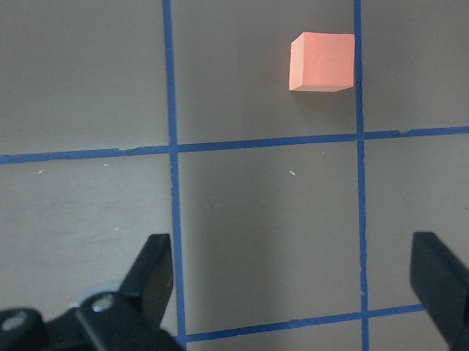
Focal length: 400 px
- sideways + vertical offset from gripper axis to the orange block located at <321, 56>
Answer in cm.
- Right by 4.9 cm; up by 7.6 cm
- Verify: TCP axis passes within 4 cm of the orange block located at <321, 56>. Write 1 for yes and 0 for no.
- 0
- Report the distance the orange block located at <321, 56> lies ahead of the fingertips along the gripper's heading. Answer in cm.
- Approximately 31.0 cm
